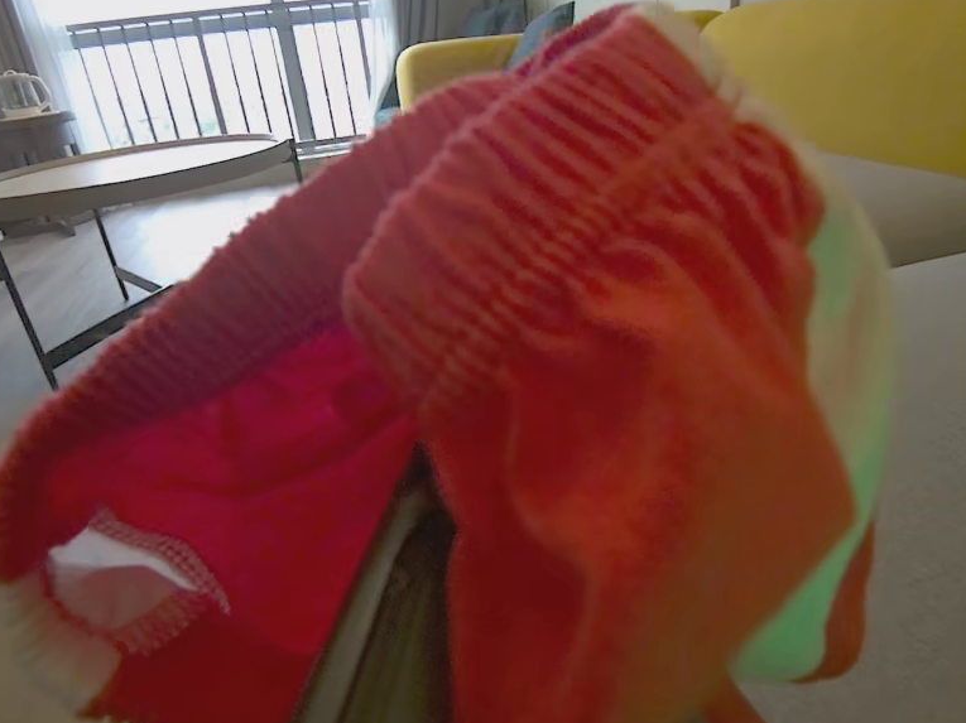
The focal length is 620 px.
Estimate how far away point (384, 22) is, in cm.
352.2
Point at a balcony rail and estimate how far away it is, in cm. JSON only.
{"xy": [254, 68], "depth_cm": 355.2}
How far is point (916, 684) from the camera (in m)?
0.243
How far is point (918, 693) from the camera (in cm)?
24.0
